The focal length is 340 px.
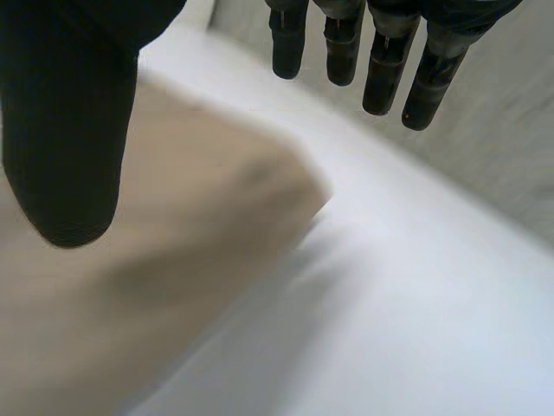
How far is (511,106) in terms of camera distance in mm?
502

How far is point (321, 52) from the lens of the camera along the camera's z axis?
67.9 cm

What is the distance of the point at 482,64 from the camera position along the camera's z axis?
0.51m

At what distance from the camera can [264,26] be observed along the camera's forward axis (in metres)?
0.76

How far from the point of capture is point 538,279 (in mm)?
328

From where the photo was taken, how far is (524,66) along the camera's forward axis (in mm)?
483

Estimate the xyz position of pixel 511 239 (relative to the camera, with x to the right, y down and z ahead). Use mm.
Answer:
(273, 40, 389)

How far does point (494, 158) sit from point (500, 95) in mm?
94

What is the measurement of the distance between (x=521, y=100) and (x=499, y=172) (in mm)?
110

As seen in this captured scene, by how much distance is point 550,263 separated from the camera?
373 mm

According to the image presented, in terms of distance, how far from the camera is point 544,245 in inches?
17.20

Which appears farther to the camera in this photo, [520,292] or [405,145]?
[405,145]

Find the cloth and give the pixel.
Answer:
[172,260]

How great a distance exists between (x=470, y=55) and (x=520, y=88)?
89 mm

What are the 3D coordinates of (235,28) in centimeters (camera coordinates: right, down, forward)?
(-9.2, -41.7, 79.9)

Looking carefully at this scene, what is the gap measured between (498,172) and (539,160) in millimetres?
54

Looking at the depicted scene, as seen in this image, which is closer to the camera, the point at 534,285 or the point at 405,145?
the point at 534,285
